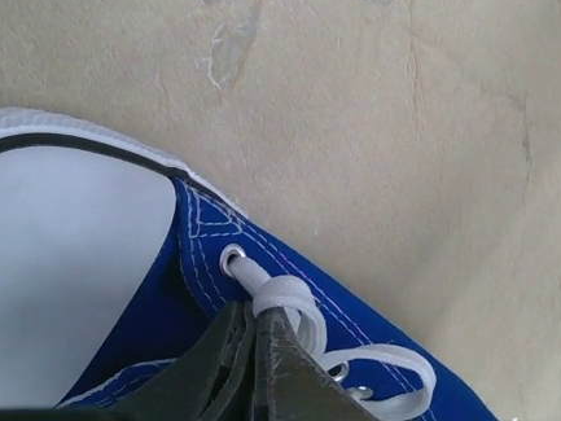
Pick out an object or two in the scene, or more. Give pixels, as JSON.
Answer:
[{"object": "flat white lace", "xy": [288, 295]}]

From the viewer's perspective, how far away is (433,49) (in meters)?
0.248

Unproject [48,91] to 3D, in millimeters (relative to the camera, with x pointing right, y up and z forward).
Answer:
(-65, 33, 156)

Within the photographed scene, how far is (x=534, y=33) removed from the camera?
0.965 feet

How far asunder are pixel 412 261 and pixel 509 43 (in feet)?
0.409

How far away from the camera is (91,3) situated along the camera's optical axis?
16.0 cm

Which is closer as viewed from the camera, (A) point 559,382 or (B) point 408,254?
(B) point 408,254

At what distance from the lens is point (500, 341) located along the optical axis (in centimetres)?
31.0

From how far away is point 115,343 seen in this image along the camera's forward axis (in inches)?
5.26

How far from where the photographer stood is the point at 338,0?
0.701 feet

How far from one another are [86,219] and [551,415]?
347 mm

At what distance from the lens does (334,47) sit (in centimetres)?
21.5

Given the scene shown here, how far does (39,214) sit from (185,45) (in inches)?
3.26

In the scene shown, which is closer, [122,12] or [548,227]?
[122,12]

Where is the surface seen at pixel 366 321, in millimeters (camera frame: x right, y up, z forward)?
(27, -35, 173)

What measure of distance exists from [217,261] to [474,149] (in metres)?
0.178

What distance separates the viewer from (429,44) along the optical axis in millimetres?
246
